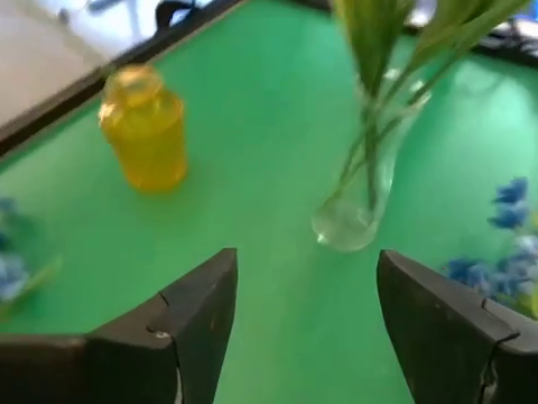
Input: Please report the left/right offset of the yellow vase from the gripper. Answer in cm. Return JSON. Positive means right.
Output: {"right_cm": -11.3}
